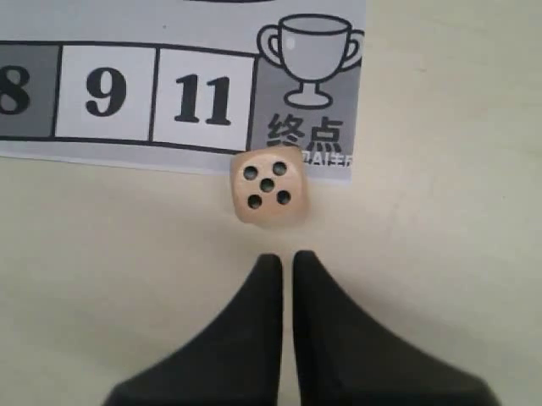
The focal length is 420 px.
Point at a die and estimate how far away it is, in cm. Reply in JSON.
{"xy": [268, 178], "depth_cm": 16.3}
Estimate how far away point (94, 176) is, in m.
0.196
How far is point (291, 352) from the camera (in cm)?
19.2
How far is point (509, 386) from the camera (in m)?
0.185
